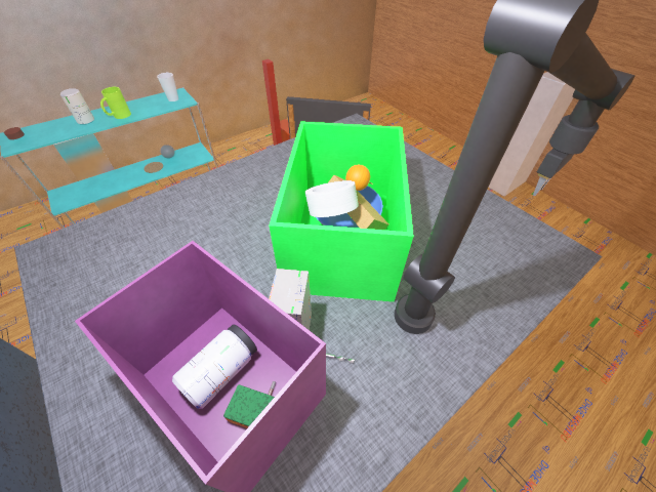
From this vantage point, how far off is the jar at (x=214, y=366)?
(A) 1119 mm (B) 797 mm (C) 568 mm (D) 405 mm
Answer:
C
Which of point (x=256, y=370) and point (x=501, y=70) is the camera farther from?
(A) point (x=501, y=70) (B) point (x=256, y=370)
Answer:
B
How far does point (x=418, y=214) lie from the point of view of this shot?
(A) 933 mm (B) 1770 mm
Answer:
A
